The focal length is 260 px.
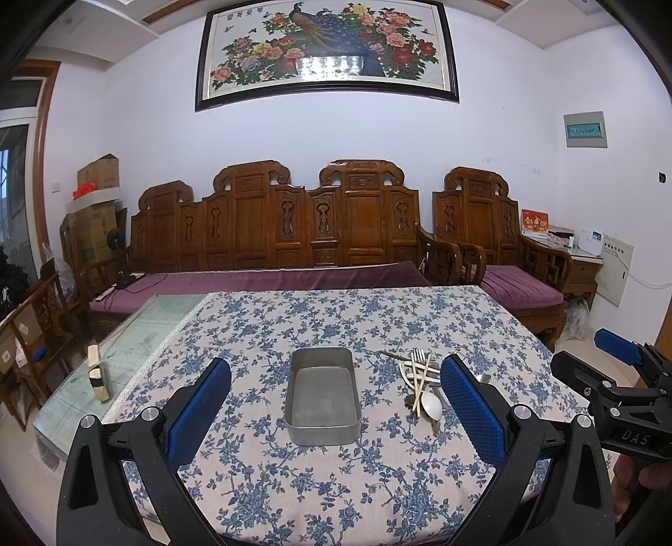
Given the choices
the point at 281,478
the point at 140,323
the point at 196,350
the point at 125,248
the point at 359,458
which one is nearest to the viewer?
the point at 281,478

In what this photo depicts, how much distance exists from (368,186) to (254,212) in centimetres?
72.8

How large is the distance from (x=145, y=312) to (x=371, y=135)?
1.543m

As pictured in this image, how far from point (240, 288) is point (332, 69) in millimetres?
1495

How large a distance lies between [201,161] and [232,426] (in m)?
1.702

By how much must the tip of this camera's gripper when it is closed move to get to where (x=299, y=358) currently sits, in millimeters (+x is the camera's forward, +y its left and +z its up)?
(400, 77, -119)

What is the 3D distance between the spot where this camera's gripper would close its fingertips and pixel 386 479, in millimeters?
310

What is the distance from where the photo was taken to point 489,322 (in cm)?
68.7

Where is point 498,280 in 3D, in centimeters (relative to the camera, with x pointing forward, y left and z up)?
(121.0, -88.7, 2.8)

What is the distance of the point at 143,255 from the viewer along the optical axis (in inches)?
61.19

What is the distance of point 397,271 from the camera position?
1426 mm

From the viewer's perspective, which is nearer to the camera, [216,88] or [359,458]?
[359,458]

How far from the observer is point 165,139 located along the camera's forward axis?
1374mm

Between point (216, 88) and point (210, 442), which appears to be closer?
point (210, 442)

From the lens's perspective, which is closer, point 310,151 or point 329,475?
point 329,475

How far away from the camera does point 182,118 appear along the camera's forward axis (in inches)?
52.21

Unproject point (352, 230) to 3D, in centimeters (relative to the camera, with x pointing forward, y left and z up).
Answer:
(153.9, -10.0, 33.3)

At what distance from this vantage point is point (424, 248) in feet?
4.745

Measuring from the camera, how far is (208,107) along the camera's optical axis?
1305 mm

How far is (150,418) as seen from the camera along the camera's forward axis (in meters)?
0.061

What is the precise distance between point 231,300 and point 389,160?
4.118 ft

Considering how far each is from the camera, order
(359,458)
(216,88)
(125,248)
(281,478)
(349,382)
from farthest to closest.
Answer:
(125,248)
(216,88)
(349,382)
(359,458)
(281,478)

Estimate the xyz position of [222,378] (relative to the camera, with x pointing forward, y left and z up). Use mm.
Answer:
(103, 51, -42)

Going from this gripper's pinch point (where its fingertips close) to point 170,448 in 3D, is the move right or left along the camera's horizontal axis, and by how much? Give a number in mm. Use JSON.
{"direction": "left", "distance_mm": 51}

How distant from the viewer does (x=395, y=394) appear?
467mm

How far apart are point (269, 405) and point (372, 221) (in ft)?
4.256

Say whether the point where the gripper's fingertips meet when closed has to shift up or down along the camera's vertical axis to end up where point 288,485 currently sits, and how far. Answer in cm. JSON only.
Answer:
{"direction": "down", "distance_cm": 25.7}
